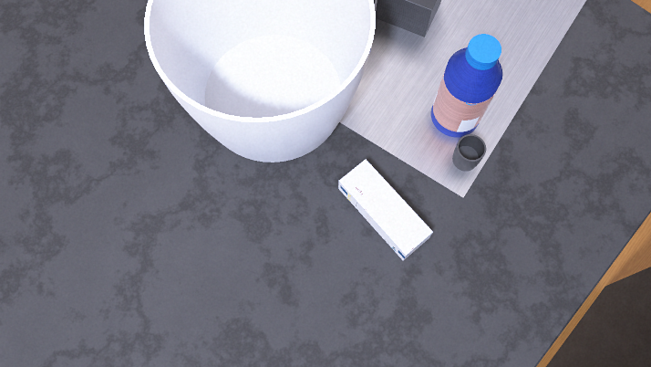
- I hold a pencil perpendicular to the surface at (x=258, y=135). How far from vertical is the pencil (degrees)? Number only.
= 84
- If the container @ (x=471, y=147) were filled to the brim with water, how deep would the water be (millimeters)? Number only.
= 26
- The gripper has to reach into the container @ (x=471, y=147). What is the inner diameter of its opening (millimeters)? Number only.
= 27
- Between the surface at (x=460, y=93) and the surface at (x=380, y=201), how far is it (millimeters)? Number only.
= 133
